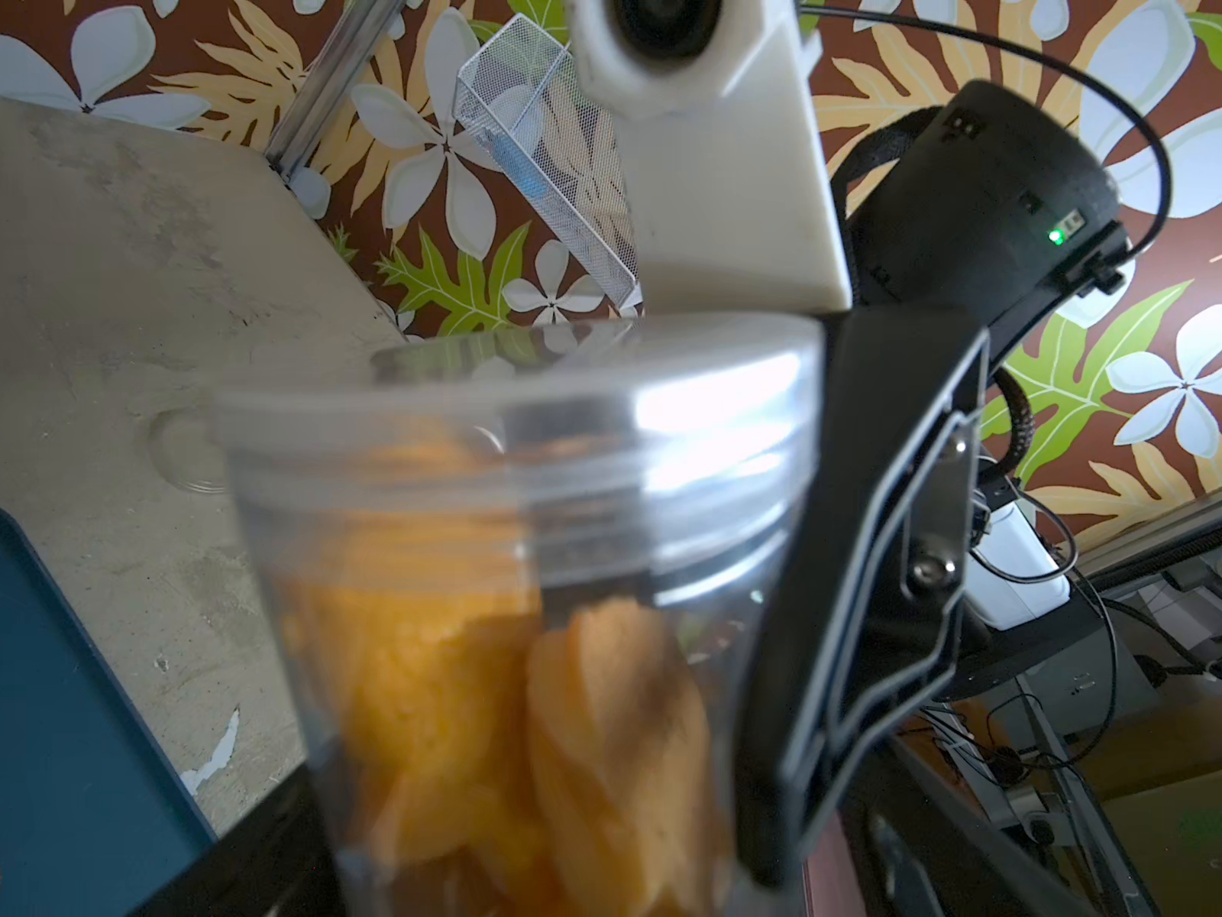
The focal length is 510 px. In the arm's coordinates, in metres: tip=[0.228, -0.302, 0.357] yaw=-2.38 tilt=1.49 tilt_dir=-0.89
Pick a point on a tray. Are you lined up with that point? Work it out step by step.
Tray: pixel (1, 675)
Spot straight below the gripper: below the image
Offset right in the image ≈ -0.112 m
Offset up in the image ≈ 0.113 m
Image right, in the arm's axes = (cos(yaw), sin(yaw)) = (cos(-2.38), sin(-2.38)) = (-0.724, -0.690)
Image up, in the arm's axes = (-sin(yaw), cos(yaw)) = (0.690, -0.724)
Move = offset right * image right + offset up * image up = -0.112 * (-0.724, -0.690) + 0.113 * (0.690, -0.724) = (0.159, -0.005) m
Target = tip + move = (0.228, -0.302) + (0.159, -0.005) = (0.387, -0.307) m
Distance to move = sqrt(0.159^2 + (-0.005)^2) = 0.159 m
Lined up (within 0.02 m)? 0.159 >= 0.02, so no
